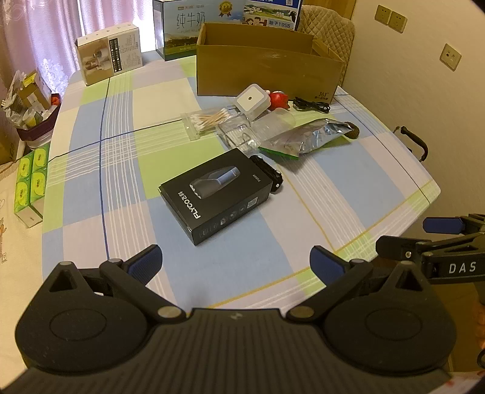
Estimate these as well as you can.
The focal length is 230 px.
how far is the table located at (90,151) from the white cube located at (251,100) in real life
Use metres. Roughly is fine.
Best guess: 0.33 metres.
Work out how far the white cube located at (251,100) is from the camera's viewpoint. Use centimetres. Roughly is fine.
Approximately 43 centimetres.
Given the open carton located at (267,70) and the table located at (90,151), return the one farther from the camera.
The open carton lies farther out.
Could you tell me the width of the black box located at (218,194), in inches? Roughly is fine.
I'd say 3 inches.
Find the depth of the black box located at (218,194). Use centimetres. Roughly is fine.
Estimated at 28 centimetres.
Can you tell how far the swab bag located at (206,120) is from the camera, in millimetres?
It's 409 millimetres away.
